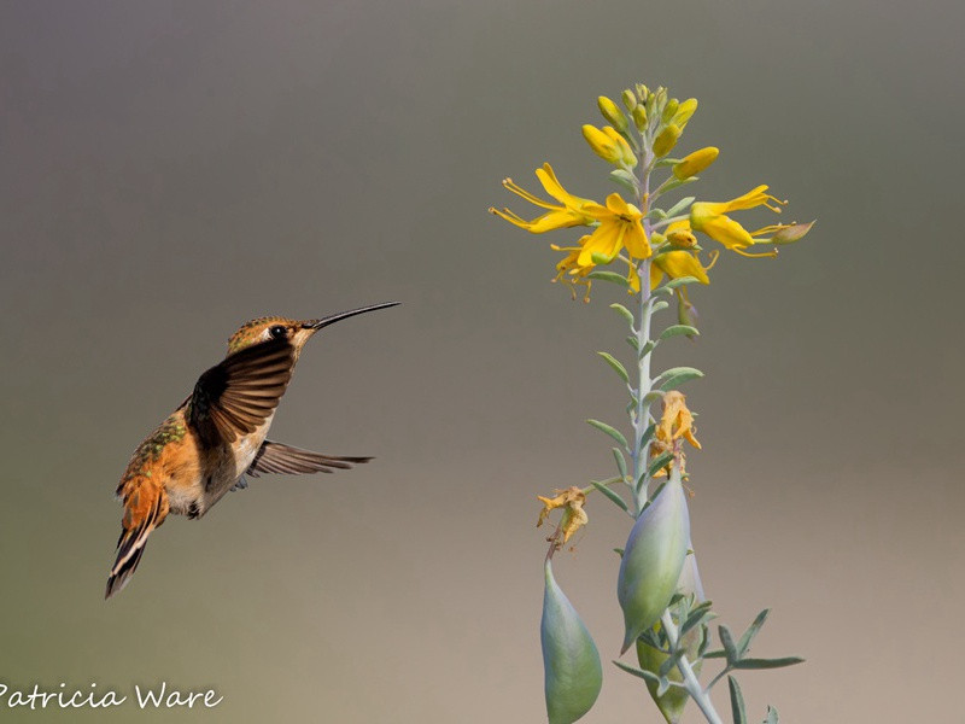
relative depth the spot at 179,437 wrt the spot at 709,214: 8 cm
the spot at 671,535 vs the spot at 192,495 farther: the spot at 192,495
distance between the green seed pod @ 653,559 and the flower cluster @ 642,212: 7 cm
the flower cluster distance from lens: 28 cm
3D dist the spot at 709,214 to the spot at 671,535: 7 cm
